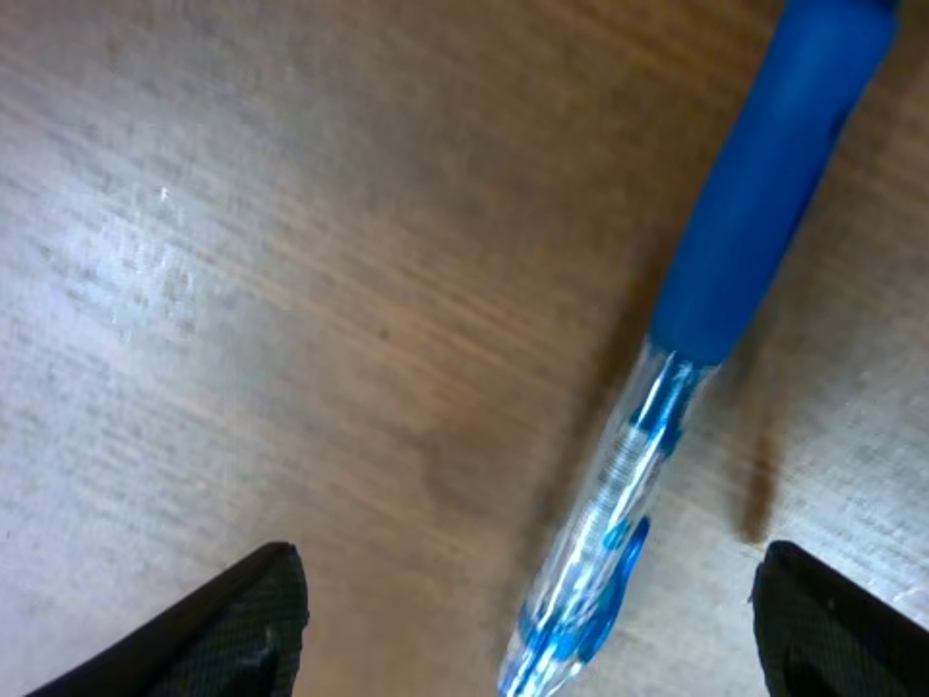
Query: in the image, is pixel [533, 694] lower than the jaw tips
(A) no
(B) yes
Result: B
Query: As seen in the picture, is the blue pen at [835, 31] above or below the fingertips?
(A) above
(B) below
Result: A
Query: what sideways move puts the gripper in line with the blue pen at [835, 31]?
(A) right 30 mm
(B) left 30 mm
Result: A
